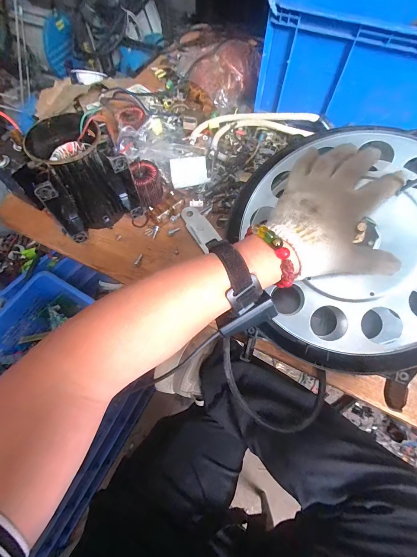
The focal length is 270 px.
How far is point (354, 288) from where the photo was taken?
0.302 m

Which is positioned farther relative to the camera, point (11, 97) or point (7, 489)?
point (11, 97)

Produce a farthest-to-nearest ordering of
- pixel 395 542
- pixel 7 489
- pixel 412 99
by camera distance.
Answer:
1. pixel 412 99
2. pixel 395 542
3. pixel 7 489

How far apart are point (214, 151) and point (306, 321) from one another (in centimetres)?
36.7

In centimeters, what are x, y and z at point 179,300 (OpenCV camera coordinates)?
(-2.7, 2.0, 24.2)

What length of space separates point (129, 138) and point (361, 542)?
27.31 inches

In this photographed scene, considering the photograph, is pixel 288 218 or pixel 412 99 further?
pixel 412 99

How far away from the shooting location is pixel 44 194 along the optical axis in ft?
1.110

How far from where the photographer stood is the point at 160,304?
0.777ft

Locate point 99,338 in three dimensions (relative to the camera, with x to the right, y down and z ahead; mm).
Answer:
(-90, 49, 218)

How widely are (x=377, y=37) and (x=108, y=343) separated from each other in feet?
1.848

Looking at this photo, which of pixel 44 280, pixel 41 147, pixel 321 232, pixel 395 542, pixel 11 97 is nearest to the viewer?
pixel 321 232

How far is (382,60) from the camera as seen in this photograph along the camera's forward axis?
1.372ft

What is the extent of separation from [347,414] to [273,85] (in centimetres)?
109.1

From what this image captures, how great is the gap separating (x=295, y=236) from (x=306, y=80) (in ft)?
1.383

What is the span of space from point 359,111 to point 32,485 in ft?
2.158

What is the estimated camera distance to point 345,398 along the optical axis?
101.6 cm

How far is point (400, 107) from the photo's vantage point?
17.62 inches

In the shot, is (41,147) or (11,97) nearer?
(41,147)

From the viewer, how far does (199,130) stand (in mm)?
531

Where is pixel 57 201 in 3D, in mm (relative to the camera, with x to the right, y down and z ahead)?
(-215, -110, 378)

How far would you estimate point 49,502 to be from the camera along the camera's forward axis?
0.185m

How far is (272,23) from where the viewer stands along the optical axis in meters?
0.426
